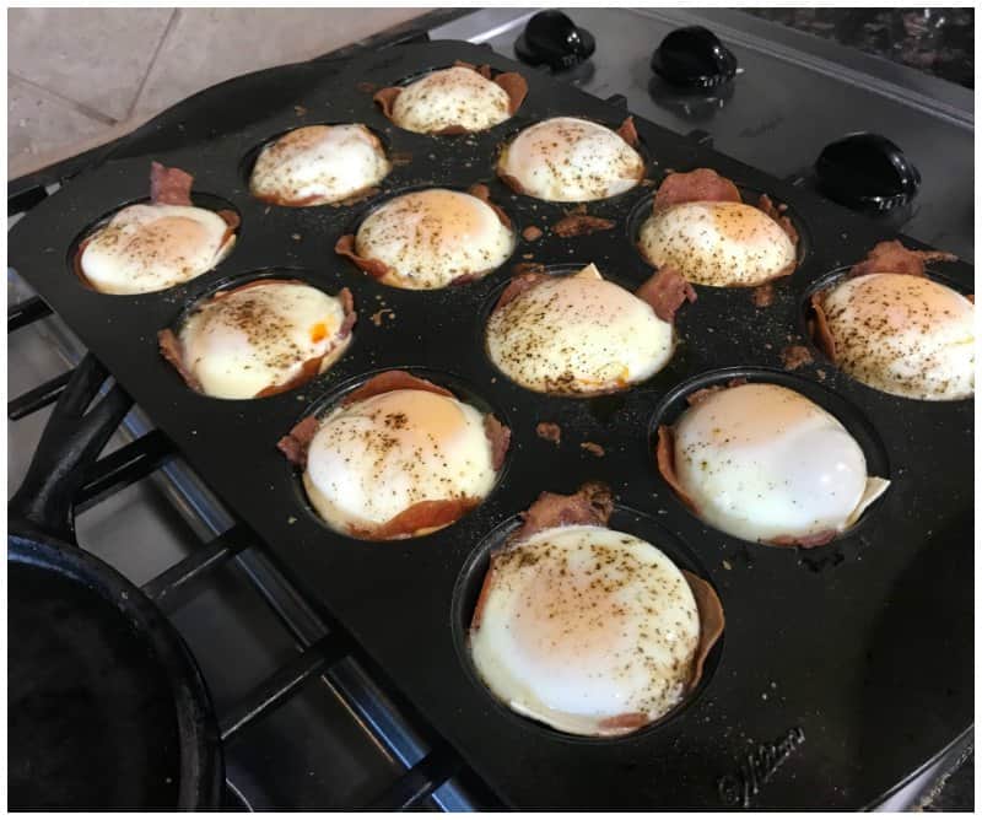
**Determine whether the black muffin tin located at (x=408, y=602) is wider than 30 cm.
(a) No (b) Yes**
a

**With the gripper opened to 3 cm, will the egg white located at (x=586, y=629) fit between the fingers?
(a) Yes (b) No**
b

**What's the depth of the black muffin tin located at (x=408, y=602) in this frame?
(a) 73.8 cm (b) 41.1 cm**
b

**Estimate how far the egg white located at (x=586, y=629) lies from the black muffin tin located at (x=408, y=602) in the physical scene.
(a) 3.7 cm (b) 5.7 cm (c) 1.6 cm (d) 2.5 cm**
b

